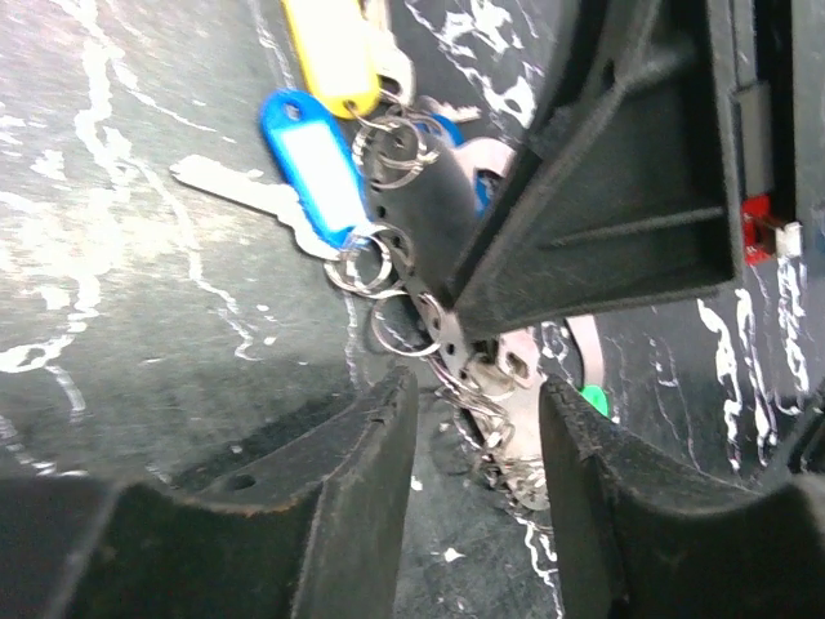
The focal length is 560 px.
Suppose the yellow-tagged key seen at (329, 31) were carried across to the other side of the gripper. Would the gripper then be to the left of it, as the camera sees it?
yes
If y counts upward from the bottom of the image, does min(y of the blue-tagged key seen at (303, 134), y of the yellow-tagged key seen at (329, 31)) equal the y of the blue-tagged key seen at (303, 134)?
yes
